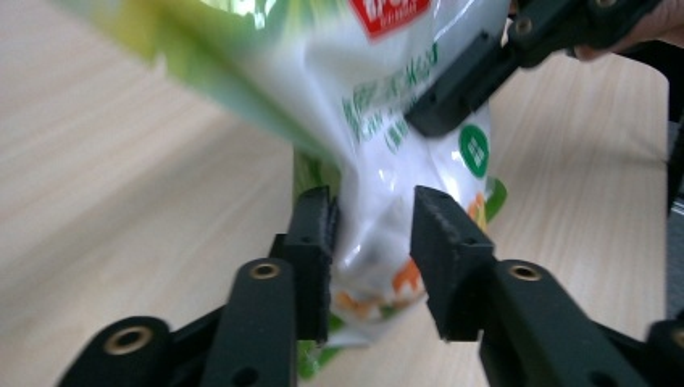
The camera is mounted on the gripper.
the spot at [613, 263] range from camera: 19.7cm
sensor-to-spot at [391, 131] distance: 12.9cm
estimated depth of the spot at [23, 118]: 23.2cm
the spot at [313, 224] observed depth: 8.3cm
distance from camera to the spot at [55, 21]: 30.7cm
